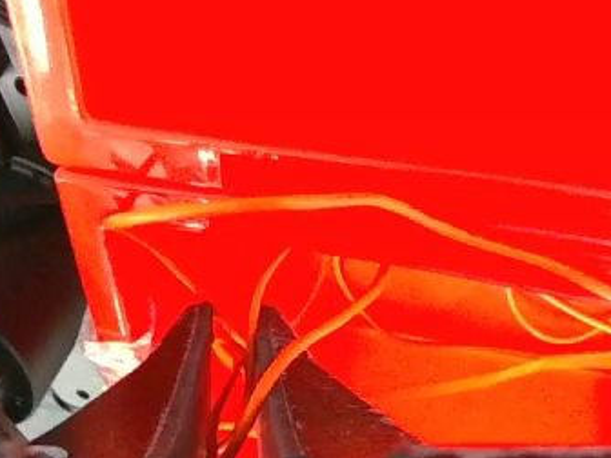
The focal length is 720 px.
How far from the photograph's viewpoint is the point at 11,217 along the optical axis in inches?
7.39

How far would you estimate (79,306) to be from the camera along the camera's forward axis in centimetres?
20.5

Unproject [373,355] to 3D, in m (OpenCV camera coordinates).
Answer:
(0.019, 0.036, 0.207)

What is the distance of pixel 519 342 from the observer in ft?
0.671

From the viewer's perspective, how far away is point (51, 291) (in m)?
0.189

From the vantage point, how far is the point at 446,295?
0.203 meters

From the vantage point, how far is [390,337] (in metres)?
0.210

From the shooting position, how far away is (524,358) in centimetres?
20.3

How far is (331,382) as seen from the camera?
0.101 m

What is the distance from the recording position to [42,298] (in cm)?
18.6
